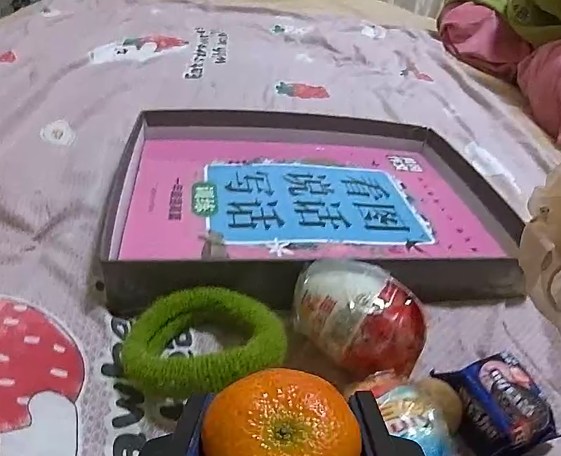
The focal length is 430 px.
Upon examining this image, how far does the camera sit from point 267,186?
0.357m

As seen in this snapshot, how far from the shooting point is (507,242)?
323mm

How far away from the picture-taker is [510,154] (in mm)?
530

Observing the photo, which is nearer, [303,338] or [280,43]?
[303,338]

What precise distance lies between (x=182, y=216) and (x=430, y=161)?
0.271 m

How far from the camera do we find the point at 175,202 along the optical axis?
323mm

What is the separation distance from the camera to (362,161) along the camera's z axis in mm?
422

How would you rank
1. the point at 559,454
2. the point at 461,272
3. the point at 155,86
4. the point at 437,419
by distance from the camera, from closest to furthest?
the point at 437,419, the point at 559,454, the point at 461,272, the point at 155,86

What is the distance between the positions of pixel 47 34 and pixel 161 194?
1.822 ft

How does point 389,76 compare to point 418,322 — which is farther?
point 389,76

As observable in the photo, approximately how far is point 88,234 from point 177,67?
1.181 ft

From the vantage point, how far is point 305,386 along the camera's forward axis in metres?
0.096

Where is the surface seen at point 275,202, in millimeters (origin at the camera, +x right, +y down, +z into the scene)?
(-4, -20, 336)

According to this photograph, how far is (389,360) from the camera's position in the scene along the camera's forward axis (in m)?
0.195

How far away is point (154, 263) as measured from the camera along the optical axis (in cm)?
22.1

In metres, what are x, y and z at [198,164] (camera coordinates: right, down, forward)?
(-0.072, -0.057, 0.378)

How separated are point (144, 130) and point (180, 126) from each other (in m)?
0.035

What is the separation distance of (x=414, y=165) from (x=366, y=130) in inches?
2.50

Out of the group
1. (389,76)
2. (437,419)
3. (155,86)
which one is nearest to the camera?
(437,419)

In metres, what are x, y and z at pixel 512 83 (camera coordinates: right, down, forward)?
(0.565, -0.375, 0.923)

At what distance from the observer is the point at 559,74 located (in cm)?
65.9

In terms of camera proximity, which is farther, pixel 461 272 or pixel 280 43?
pixel 280 43

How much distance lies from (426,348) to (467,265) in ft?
0.202
